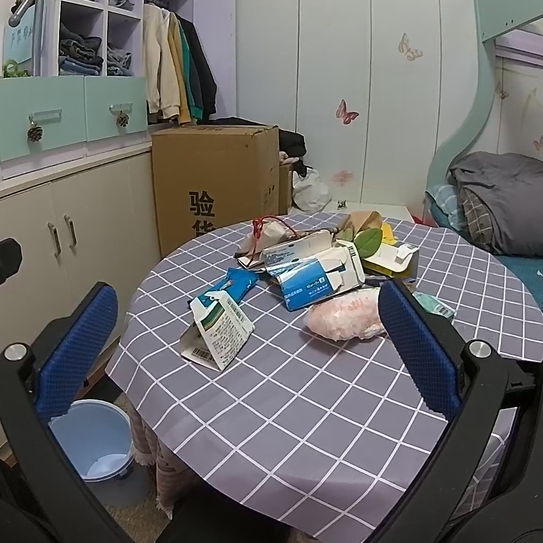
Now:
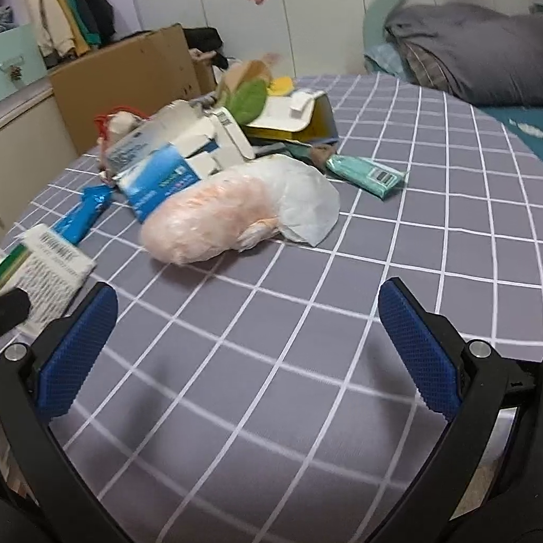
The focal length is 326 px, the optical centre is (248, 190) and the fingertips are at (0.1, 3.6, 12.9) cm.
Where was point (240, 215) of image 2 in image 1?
[370, 319]
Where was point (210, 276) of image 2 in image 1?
[341, 350]
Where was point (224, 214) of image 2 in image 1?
[363, 317]
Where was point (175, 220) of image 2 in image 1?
[338, 314]
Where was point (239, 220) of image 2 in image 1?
[368, 321]
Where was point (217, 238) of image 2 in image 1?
[357, 329]
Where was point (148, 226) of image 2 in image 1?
[320, 315]
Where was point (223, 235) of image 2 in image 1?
[360, 328]
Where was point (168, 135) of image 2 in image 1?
[311, 251]
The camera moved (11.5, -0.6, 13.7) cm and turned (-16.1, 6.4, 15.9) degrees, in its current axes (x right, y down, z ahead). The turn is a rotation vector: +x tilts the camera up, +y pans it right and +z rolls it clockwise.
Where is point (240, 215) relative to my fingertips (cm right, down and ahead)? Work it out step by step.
Same point in image 1: (370, 319)
Lens distortion: too large to triangulate
Depth by eye ~ 19.6 cm
Right of the camera = (x - centre x) * depth / focal length = (240 - 248) * 19.6 / 326 = -0.5 cm
Down from the camera = (y - centre y) * depth / focal length = (215 - 190) * 19.6 / 326 = 1.5 cm
Offset = (right, down, depth) - fingertips = (-0.5, 1.5, 19.6) - (0.1, 3.6, 12.9) = (-0.6, -2.1, 6.7) cm
Would the fingertips close on that exact spot? no
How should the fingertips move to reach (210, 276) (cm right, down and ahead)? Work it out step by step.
Same point in image 1: (341, 350)
Lens distortion: too large to triangulate
Depth by eye ~ 20.0 cm
Right of the camera ~ -2.4 cm
Down from the camera ~ 5.5 cm
Offset = (right, down, depth) - fingertips = (-2.4, 5.5, 20.0) - (0.1, 3.6, 12.9) = (-2.5, 1.9, 7.1) cm
Would the fingertips close on that exact spot? no
